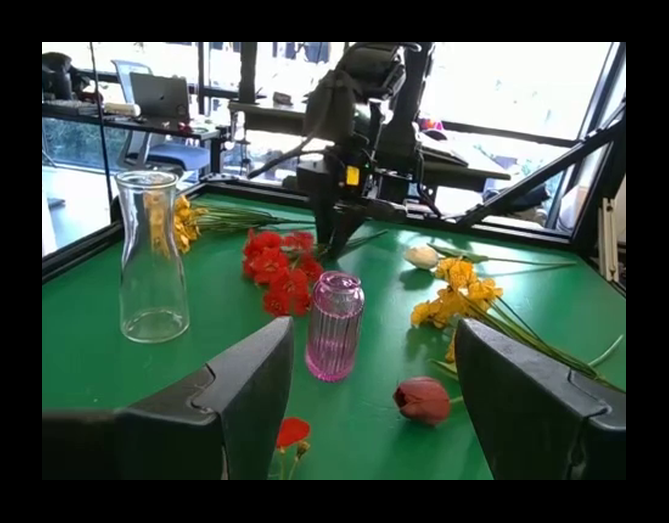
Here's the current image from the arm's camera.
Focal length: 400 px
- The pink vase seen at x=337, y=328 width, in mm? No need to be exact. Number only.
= 42
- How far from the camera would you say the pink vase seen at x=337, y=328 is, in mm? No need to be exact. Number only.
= 304
